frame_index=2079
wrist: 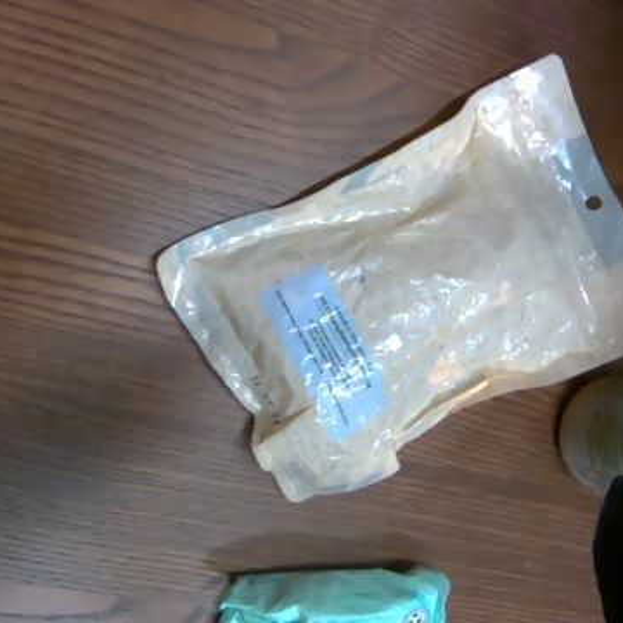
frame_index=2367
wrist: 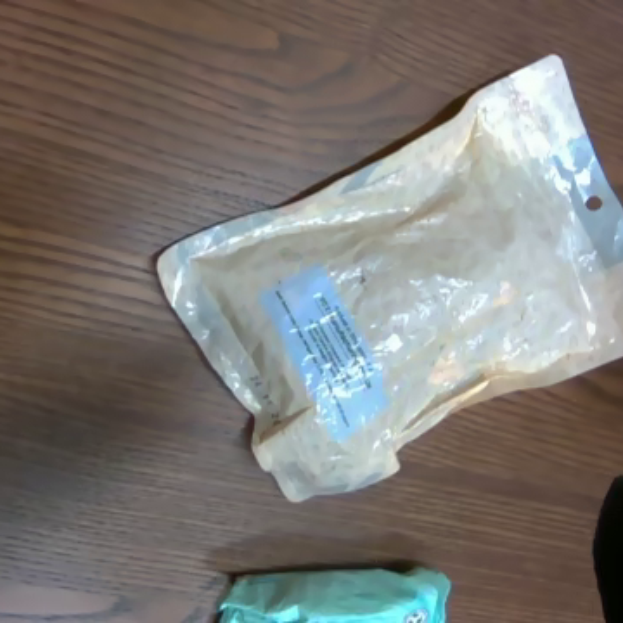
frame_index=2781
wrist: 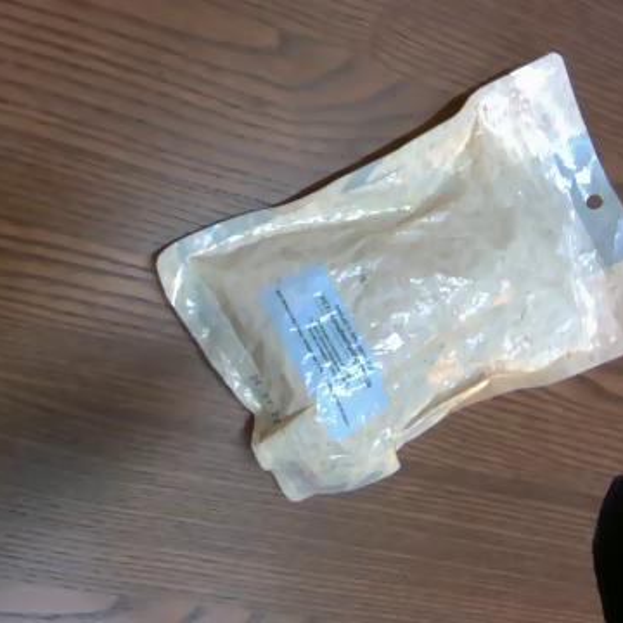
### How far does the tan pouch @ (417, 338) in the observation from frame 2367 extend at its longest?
0.222 m or so.

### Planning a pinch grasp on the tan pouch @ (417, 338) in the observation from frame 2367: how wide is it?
I'd put it at 0.134 m.

